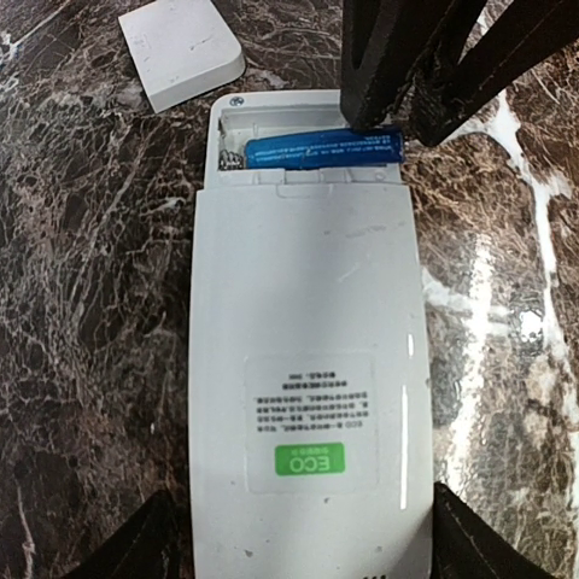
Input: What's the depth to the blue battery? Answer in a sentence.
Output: Along the camera's viewing axis, the blue battery is 0.100 m out.
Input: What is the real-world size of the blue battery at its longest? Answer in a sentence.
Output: The overall length of the blue battery works out to 0.040 m.
